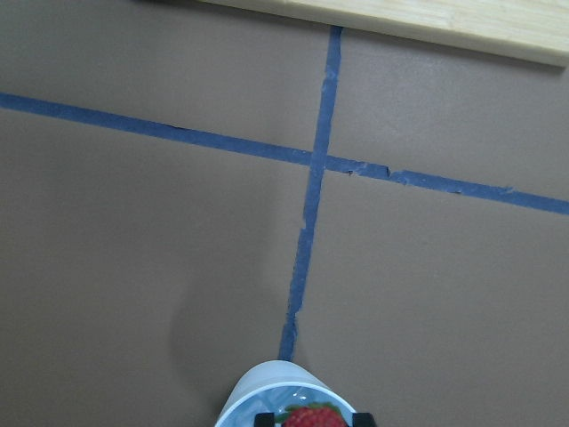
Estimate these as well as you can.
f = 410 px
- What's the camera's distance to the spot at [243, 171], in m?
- 0.274 meters.
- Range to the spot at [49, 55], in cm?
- 27.2 centimeters.
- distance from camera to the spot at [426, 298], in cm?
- 27.6 centimeters.
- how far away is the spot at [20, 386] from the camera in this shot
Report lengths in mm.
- 250 millimeters.
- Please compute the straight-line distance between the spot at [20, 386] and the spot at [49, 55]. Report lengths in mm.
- 211 millimeters.
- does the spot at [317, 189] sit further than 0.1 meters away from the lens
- Yes.
